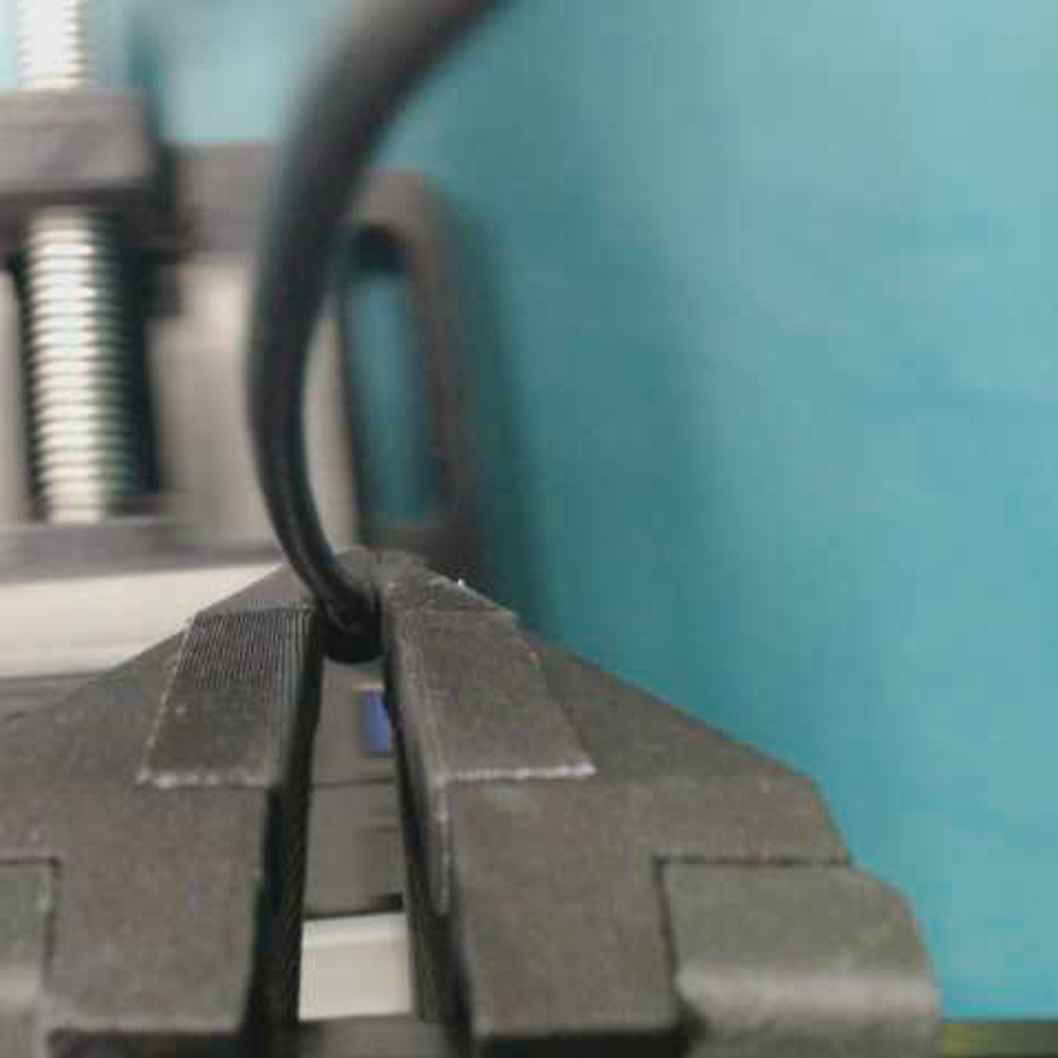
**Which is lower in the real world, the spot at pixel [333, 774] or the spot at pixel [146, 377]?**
the spot at pixel [146, 377]

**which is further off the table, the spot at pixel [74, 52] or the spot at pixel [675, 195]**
the spot at pixel [74, 52]

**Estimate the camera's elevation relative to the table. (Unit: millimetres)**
314 millimetres

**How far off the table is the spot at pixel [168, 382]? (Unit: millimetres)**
28 millimetres

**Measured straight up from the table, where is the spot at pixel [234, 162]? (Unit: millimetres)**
27 millimetres

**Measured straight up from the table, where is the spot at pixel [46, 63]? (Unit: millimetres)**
44 millimetres

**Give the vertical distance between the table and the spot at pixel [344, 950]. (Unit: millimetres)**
57 millimetres

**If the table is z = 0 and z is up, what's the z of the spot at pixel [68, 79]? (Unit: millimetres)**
45 millimetres

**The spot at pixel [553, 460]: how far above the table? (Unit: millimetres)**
0 millimetres

